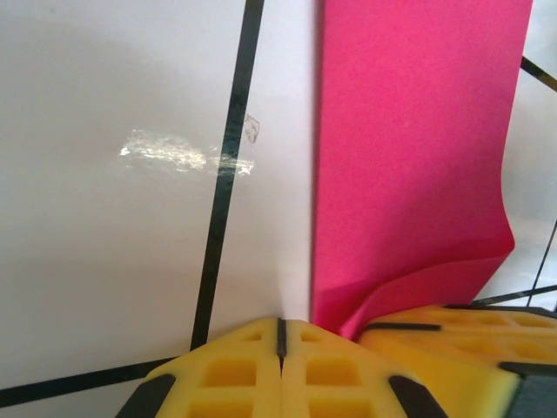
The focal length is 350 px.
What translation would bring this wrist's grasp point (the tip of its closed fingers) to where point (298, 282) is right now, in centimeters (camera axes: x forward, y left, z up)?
(0.0, -0.5, 1.5)

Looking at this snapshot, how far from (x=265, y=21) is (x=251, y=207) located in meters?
0.039

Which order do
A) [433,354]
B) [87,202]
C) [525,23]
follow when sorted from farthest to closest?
[525,23], [433,354], [87,202]

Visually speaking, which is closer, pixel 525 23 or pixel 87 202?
pixel 87 202

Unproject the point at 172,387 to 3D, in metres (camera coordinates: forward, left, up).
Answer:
(0.061, 0.019, -0.031)

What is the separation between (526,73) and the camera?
129mm

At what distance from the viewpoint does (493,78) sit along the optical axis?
0.119 metres

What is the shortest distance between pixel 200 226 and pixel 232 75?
0.105ft

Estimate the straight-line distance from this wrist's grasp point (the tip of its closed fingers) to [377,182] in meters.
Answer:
0.051

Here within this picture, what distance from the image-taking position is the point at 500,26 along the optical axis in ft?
0.370

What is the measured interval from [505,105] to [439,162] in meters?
0.040

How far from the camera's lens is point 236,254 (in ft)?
0.265

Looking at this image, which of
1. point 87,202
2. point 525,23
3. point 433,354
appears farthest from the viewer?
point 525,23

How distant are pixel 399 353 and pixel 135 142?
8.4 centimetres

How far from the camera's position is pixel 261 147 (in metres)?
0.077

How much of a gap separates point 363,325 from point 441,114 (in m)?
0.071

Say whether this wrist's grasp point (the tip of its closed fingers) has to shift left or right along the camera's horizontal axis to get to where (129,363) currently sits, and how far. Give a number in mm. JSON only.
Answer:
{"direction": "left", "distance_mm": 33}

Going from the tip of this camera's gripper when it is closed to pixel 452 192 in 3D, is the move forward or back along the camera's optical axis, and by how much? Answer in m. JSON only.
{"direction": "forward", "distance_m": 0.028}

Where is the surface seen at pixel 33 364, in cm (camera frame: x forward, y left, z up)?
(6.3, 4.5, -2.8)

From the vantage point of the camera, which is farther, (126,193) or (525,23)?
(525,23)

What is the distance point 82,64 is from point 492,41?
0.122m

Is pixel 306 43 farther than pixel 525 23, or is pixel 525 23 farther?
pixel 525 23

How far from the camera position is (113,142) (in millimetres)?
61

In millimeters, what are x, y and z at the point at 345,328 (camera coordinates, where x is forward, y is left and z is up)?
(104, -21, -36)

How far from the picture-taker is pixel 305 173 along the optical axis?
86 mm

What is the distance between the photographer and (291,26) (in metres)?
0.073

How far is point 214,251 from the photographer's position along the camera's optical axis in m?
0.078
